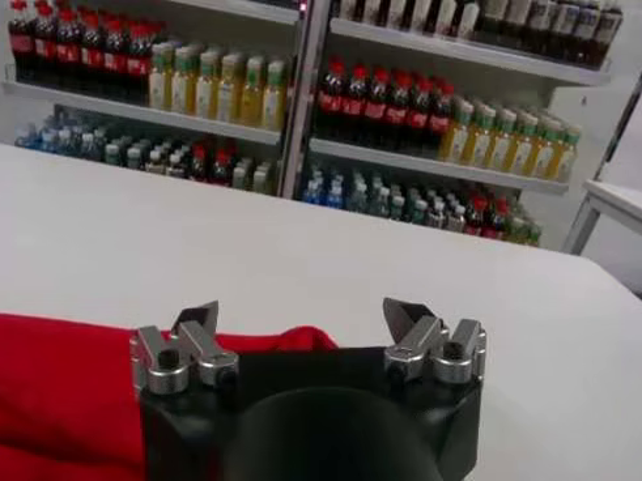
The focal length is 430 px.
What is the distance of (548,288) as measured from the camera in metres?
0.555

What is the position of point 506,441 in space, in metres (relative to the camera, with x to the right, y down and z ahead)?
(0.134, 0.145, 0.312)

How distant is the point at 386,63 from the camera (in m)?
1.556

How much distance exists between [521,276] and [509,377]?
22.8cm

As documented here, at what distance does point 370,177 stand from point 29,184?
124.5cm

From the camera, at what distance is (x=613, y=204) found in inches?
47.44

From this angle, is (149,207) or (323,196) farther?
(323,196)

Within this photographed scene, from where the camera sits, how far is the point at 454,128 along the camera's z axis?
55.74 inches

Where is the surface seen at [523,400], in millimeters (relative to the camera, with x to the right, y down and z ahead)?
(166, 131, 355)

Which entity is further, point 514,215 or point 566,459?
point 514,215

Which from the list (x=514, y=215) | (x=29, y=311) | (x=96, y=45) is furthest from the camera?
(x=514, y=215)

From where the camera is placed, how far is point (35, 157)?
2.015 ft

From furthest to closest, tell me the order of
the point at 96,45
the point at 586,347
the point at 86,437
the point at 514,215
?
the point at 514,215, the point at 96,45, the point at 586,347, the point at 86,437

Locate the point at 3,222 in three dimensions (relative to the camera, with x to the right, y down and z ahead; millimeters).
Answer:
(-331, -18, 441)

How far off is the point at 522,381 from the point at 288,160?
3.493 feet

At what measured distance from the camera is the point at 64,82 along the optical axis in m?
1.361

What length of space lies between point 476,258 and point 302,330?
0.342 metres

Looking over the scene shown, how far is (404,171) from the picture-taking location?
1.686 m

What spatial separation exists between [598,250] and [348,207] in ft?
5.023

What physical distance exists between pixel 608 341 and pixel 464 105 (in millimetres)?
1100

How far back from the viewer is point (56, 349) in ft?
0.985

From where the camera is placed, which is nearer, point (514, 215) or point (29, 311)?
point (29, 311)

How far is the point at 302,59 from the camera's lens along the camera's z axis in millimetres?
1231
